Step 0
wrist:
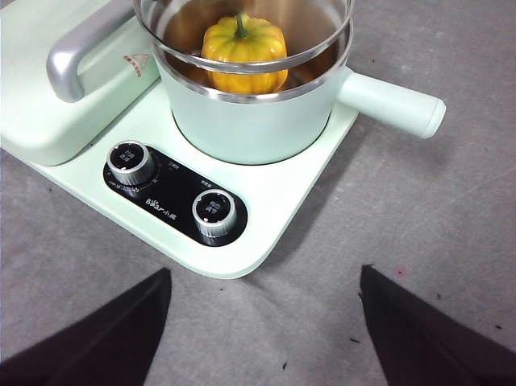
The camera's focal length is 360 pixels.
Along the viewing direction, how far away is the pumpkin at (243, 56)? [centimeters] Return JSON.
{"result_cm": 31.4}
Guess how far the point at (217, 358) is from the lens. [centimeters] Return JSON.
{"result_cm": 29.6}
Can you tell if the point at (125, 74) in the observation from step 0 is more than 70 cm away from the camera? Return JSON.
{"result": false}
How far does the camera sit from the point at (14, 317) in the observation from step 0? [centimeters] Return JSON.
{"result_cm": 30.6}
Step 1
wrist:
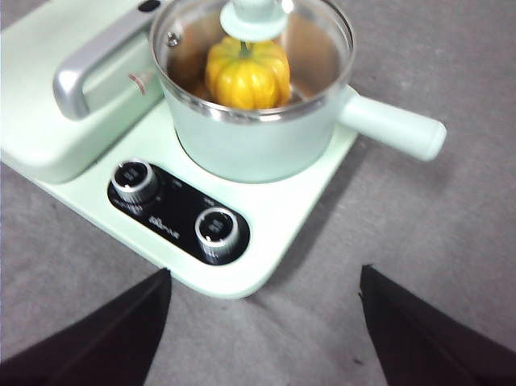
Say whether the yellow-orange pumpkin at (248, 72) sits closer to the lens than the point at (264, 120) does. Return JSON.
{"result": false}
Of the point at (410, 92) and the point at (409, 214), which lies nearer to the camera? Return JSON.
{"result": "point at (409, 214)"}
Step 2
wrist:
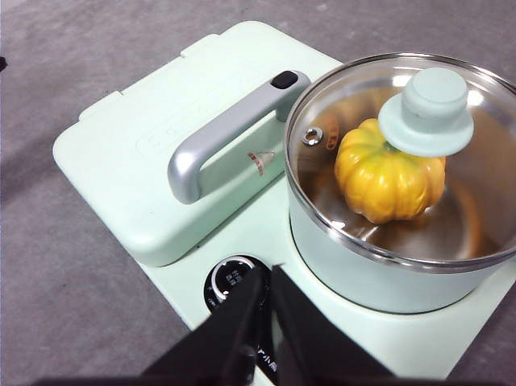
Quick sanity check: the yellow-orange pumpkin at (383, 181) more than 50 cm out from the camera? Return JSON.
{"result": false}
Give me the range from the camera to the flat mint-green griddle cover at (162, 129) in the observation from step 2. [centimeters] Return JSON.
{"result_cm": 31.7}
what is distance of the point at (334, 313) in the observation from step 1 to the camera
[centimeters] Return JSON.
{"result_cm": 32.3}
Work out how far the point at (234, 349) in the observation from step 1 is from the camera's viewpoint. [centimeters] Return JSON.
{"result_cm": 30.6}
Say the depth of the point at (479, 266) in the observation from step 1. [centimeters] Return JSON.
{"result_cm": 34.8}
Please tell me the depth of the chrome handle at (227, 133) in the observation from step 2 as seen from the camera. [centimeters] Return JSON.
{"result_cm": 26.1}
